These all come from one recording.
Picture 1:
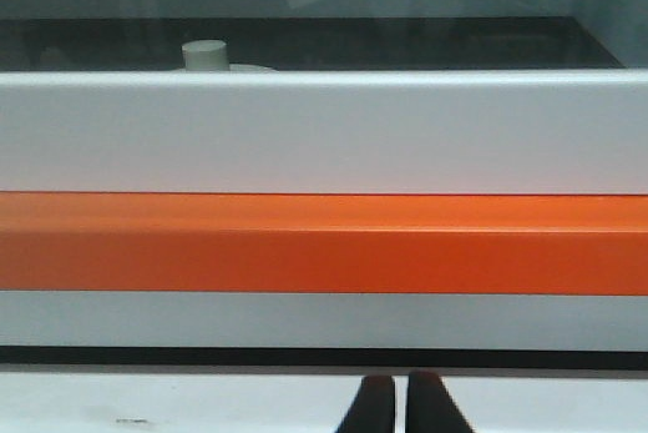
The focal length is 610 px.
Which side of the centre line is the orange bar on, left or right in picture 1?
left
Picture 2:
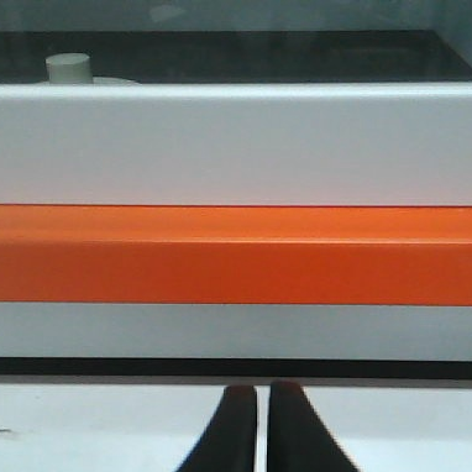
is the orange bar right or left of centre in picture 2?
left
